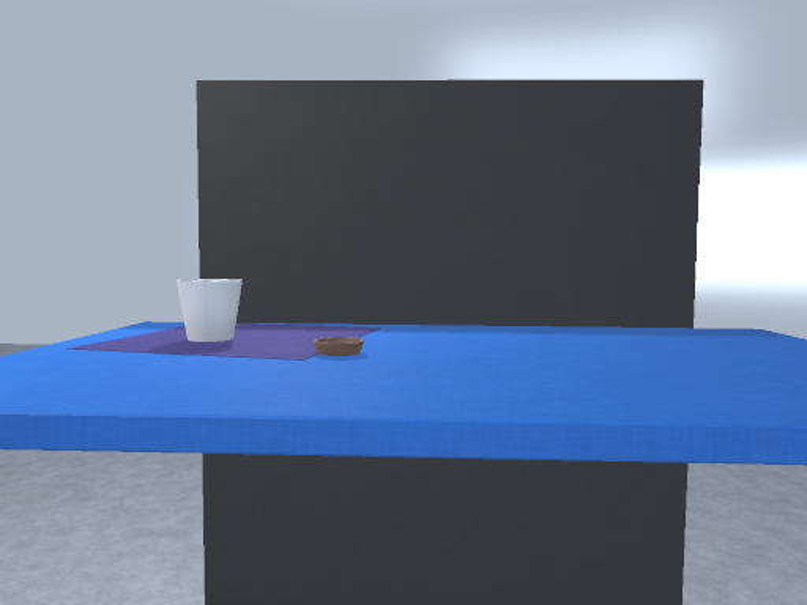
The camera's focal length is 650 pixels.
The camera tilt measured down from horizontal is 4 deg.
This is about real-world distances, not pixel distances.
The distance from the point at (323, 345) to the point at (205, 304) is 0.200 meters.
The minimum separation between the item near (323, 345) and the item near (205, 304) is 0.155 meters.
